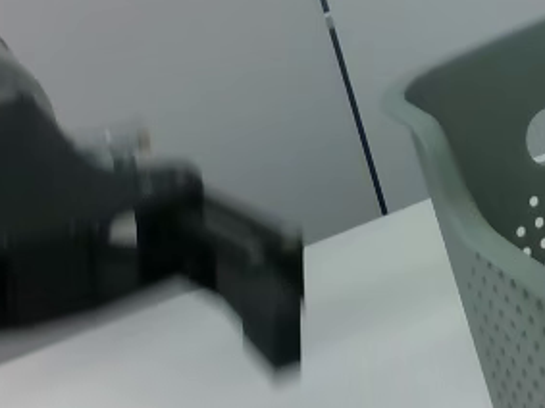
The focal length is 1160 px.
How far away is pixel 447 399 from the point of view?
59.0 centimetres

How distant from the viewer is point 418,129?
40.4 cm

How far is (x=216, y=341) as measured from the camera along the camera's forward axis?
734 millimetres

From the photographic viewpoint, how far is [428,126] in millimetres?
403

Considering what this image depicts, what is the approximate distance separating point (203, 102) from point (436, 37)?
7.95 inches

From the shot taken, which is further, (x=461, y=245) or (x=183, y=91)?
(x=183, y=91)

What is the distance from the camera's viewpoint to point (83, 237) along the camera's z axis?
0.356 m

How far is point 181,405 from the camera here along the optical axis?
26.55 inches

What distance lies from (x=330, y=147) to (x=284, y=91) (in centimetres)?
6.5

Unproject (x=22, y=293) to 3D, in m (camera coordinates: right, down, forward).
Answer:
(-0.074, 0.027, 0.354)

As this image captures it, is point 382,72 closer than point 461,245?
No

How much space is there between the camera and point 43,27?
926mm

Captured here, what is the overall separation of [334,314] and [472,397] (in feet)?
0.491

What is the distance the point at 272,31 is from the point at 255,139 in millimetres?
92

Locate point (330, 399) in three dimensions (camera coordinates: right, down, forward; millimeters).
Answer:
(31, 105, 627)

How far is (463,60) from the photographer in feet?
1.548

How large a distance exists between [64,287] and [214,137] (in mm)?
627

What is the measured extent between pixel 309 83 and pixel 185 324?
29.1 cm

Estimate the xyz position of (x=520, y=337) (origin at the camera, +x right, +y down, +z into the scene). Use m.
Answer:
(0.085, 0.046, 0.396)

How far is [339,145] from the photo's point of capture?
3.298ft
